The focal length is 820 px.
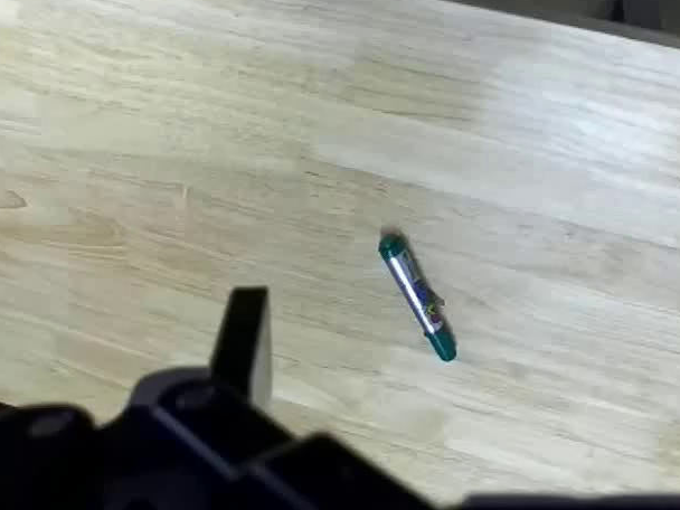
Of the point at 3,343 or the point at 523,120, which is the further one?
the point at 3,343

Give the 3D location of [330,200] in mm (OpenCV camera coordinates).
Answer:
(-7, -42, 635)

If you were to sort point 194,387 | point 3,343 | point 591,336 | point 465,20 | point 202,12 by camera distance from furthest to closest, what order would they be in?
point 3,343, point 591,336, point 202,12, point 465,20, point 194,387

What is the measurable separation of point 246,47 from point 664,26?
811 millimetres

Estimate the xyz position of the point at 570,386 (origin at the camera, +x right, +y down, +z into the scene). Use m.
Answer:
(0.187, 0.106, 0.670)

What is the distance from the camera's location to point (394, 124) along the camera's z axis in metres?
0.587

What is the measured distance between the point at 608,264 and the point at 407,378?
0.665 ft

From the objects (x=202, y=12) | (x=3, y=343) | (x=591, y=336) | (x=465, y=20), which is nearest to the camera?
(x=465, y=20)

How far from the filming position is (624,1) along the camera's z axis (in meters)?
1.046

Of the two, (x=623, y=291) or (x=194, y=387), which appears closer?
(x=194, y=387)

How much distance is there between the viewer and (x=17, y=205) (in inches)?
28.54

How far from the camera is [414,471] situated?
770 millimetres

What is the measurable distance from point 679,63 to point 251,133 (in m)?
0.304

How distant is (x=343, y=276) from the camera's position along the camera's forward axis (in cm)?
66.9

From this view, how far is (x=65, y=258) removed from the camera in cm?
74.3

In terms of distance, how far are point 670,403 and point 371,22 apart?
1.242 feet

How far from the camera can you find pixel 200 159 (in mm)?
647

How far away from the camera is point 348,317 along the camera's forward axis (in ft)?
2.269

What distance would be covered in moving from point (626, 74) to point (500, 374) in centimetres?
27.1

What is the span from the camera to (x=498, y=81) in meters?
0.550

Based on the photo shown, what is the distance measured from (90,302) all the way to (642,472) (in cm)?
51.0

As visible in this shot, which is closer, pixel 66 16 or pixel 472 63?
pixel 472 63

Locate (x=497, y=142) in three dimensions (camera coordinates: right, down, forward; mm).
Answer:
(110, -79, 573)
